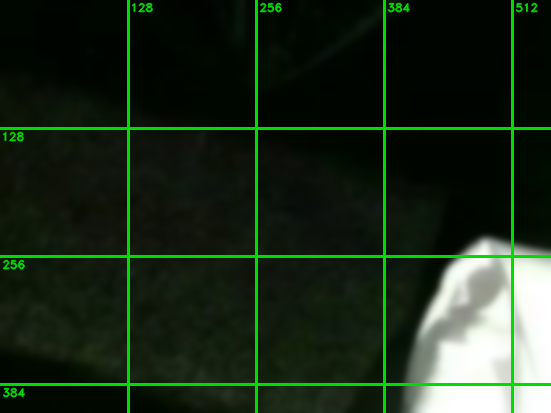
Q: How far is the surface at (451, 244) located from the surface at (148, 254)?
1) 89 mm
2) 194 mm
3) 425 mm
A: 1
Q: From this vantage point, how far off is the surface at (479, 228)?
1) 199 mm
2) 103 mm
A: 1
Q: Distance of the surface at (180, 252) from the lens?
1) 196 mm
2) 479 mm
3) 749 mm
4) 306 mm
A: 1
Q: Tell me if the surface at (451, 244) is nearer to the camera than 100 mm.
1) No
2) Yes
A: 1
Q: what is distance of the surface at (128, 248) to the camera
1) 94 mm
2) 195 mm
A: 2
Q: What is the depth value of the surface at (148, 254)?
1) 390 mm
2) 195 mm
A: 2
